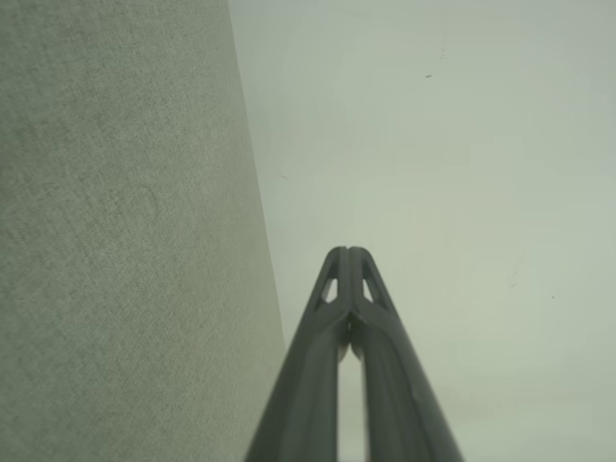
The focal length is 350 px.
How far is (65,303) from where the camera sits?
0.16 m

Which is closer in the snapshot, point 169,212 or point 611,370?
point 169,212

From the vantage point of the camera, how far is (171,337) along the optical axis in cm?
24.5

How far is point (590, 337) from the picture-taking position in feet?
1.85

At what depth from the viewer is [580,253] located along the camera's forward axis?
49.7 centimetres

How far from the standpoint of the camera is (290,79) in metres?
0.48

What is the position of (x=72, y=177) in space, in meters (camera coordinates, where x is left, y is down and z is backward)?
(0.107, -0.024, -0.163)

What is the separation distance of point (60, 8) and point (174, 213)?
0.417 feet

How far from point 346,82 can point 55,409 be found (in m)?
0.45

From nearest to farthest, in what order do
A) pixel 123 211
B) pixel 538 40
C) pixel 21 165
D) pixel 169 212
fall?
pixel 21 165 → pixel 123 211 → pixel 169 212 → pixel 538 40

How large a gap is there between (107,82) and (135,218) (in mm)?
72

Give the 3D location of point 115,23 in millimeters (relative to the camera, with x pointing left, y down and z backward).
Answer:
(102, -110, -190)

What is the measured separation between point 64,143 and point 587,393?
0.90 meters

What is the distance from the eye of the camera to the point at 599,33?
15.01 inches

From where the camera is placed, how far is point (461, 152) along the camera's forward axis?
463mm

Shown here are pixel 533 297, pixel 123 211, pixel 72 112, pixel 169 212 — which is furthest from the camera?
pixel 533 297

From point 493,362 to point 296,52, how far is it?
63.3 cm

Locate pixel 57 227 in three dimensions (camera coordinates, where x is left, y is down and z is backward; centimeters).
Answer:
(10.9, -0.2, -15.6)

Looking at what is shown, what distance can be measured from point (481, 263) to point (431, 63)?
30.6cm

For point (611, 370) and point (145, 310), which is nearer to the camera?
point (145, 310)

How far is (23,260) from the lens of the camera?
141mm

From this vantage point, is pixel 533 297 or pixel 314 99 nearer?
pixel 314 99

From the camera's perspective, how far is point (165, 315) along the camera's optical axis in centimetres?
23.7
